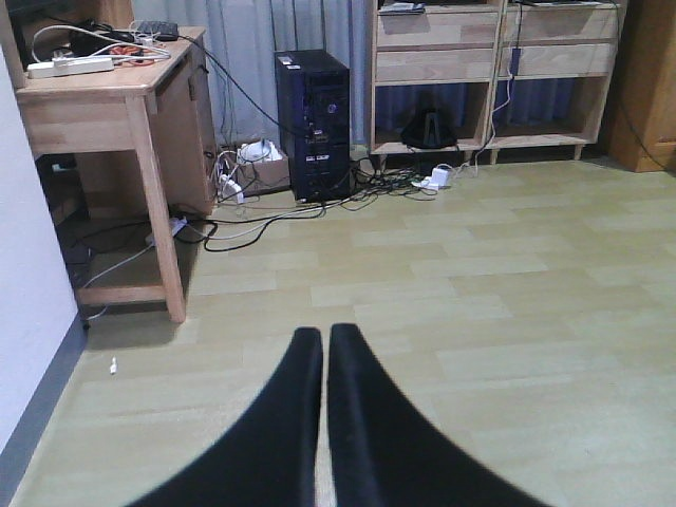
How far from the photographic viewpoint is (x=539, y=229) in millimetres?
2126

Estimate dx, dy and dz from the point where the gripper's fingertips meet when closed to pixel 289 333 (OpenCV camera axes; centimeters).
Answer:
(-11.2, 27.6, 145.0)

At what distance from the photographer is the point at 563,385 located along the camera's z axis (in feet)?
4.281

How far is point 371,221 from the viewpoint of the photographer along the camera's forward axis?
222.6 cm

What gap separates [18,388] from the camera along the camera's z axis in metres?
1.163

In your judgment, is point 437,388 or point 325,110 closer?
point 437,388

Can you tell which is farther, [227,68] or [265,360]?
[227,68]

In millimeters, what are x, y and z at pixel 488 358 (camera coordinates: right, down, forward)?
(426, 336, 1390)

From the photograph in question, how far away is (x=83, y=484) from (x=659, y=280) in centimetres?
180.0

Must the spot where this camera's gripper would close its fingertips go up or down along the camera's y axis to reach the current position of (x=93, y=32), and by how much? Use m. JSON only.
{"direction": "up", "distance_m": 0.622}

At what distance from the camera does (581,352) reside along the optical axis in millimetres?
1410

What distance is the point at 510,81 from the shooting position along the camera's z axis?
259.2cm

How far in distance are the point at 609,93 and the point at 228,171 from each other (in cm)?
201.8

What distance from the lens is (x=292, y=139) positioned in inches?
91.03

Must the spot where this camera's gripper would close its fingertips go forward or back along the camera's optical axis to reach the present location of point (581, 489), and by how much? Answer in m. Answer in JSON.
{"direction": "forward", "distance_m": 0.933}

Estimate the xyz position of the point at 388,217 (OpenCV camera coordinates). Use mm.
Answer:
(263, -62, 2255)

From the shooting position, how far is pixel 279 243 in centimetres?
206.7

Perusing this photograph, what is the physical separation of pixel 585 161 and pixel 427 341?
1.817 meters

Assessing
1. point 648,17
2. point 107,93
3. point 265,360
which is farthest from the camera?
point 648,17

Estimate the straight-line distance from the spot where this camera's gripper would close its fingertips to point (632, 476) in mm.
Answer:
1233

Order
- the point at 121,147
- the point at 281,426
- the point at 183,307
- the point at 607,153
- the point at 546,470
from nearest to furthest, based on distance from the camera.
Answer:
1. the point at 281,426
2. the point at 546,470
3. the point at 121,147
4. the point at 183,307
5. the point at 607,153

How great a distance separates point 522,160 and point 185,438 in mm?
2287

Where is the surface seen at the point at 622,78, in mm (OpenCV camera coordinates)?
(1492, -774, 2668)

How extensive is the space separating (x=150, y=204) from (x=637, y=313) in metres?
1.484

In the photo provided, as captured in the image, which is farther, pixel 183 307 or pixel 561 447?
pixel 183 307

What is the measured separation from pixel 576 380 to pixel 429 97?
6.294 ft

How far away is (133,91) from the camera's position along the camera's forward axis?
128.7 centimetres
